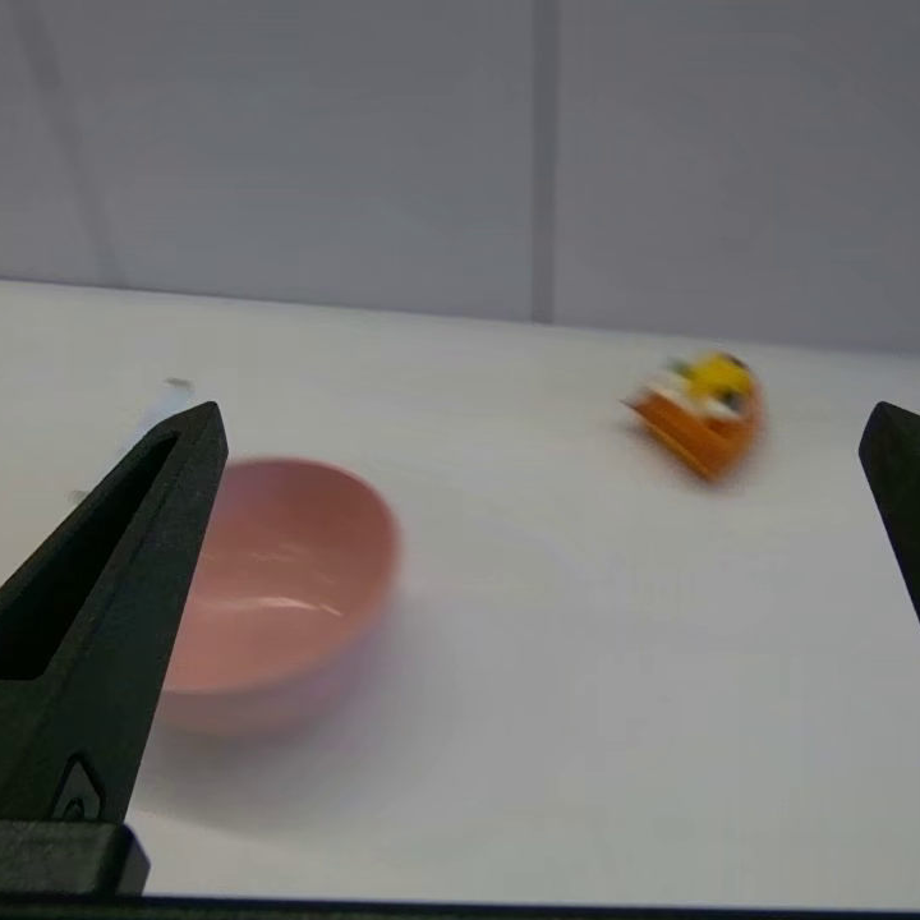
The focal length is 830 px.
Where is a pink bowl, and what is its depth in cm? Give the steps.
Location: (300, 547)
Opposite edges: (248, 734), (325, 466)
Size in the image = sqrt((325 - 248)^2 + (734 - 466)^2) = 279 px
Real size: about 13.0 cm
Depth = focal length * real size / size in the image = 830 * 13.0 / 279 = 38.7 cm
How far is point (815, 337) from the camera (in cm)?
62.9
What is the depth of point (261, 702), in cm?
32.3
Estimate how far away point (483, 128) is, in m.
0.582
